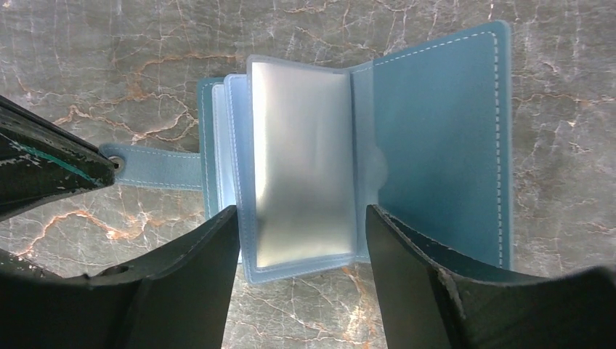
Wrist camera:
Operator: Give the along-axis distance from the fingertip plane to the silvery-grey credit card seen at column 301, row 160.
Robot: 18 mm
